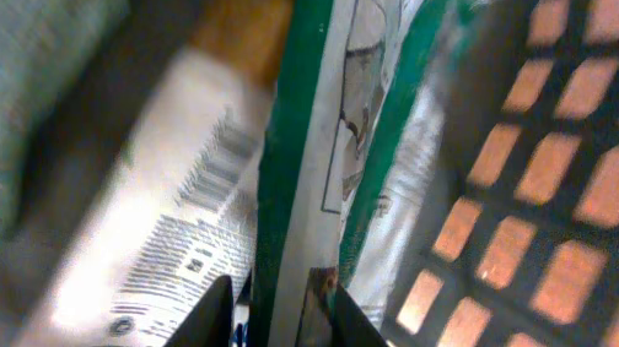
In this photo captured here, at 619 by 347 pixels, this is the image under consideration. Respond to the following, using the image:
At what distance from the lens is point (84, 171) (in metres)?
0.14

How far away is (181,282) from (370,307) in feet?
0.33

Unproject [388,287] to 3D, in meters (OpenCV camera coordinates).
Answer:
(0.037, 0.053, 0.193)

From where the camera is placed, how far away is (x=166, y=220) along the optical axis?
0.361 ft

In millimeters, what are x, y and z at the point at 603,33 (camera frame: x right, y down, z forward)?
(111, -53, 156)

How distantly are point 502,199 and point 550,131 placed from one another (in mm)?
32

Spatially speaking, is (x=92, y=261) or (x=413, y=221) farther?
(x=413, y=221)

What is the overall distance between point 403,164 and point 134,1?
0.13 meters

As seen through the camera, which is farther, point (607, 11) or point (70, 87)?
point (607, 11)

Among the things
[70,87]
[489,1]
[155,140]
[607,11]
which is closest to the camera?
[155,140]

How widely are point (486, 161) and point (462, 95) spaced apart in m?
0.04

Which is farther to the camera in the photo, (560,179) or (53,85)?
(560,179)

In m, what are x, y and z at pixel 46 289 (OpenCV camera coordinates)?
(-0.098, 0.043, 0.141)

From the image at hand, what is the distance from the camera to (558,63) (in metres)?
0.17

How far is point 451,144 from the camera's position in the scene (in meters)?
0.19

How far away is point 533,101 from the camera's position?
0.17m

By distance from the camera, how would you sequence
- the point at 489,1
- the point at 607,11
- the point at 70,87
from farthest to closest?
the point at 489,1 → the point at 607,11 → the point at 70,87

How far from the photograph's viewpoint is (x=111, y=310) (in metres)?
0.12

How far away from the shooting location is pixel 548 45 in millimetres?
173

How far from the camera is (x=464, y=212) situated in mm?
181

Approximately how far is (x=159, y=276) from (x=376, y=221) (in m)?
0.10

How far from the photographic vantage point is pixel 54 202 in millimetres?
135
